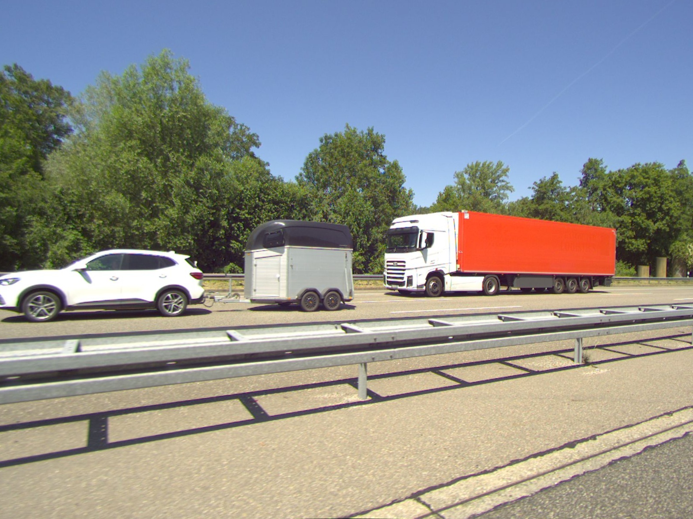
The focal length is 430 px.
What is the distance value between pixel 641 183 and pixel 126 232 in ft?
176

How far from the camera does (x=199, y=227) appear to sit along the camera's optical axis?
23476 mm

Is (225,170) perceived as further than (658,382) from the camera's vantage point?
Yes

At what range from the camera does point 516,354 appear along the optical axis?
6.89m

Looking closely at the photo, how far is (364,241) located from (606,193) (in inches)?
1933

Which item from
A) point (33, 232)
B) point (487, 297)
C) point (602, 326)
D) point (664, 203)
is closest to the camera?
point (602, 326)

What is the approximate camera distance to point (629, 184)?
50.5 m

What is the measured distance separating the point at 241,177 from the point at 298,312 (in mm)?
15798

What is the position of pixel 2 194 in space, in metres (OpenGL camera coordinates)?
(-15.57, 2.83, -19.53)

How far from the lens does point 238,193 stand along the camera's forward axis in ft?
83.0

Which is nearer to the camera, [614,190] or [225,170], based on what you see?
[225,170]

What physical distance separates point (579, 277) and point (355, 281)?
18.5m

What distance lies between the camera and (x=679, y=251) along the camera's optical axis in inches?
1939

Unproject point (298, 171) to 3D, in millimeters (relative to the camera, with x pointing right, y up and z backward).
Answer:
(-3446, 6078, -30680)

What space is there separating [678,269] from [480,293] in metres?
43.5

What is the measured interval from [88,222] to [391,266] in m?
16.2

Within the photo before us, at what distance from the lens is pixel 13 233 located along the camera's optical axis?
68.2ft

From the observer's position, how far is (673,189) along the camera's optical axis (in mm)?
50821

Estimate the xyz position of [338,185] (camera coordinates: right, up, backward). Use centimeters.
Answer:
(-52, 492, -2948)

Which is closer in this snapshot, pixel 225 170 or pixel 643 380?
pixel 643 380

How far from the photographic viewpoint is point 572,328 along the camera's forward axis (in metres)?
5.99

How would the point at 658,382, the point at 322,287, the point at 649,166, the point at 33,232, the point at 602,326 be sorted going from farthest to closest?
the point at 649,166, the point at 33,232, the point at 322,287, the point at 602,326, the point at 658,382

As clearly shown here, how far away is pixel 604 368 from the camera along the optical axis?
6.08 metres
